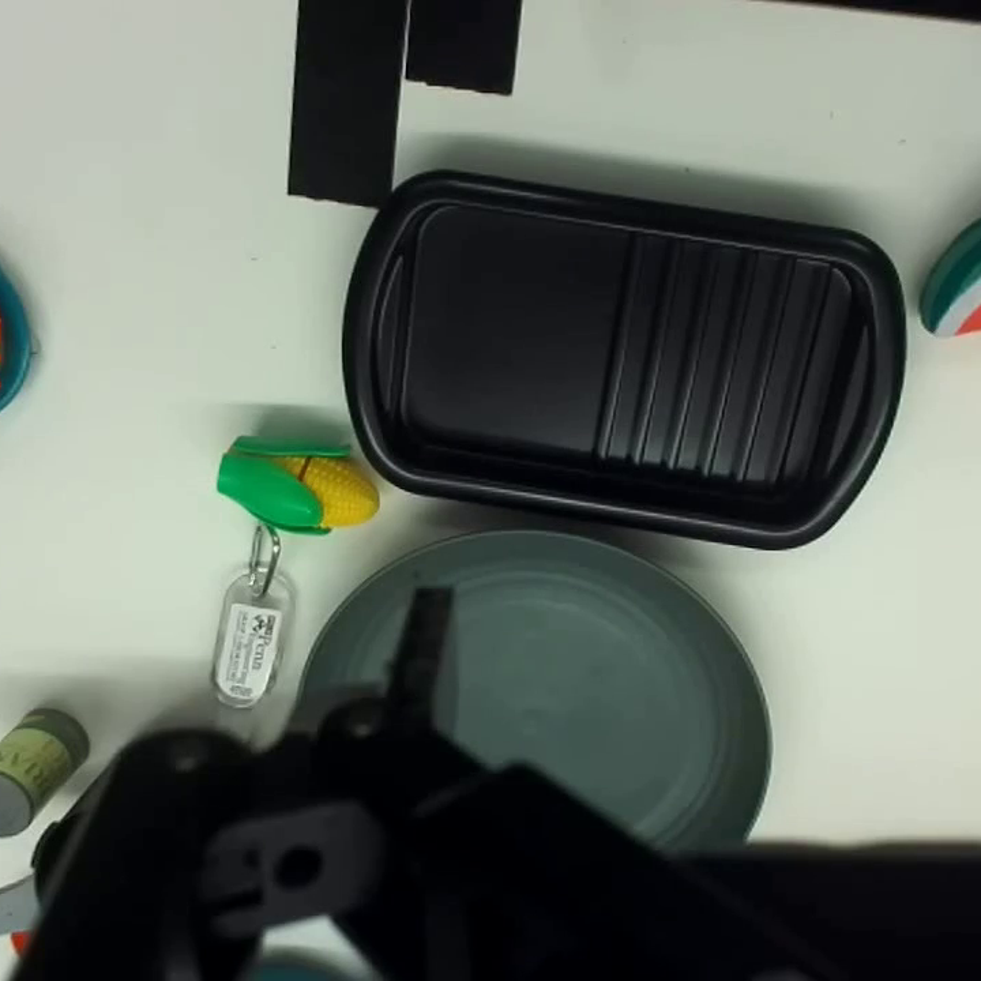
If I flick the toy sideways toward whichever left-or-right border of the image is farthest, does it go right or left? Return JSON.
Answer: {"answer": "right"}
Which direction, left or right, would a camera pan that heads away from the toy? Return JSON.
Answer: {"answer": "right"}
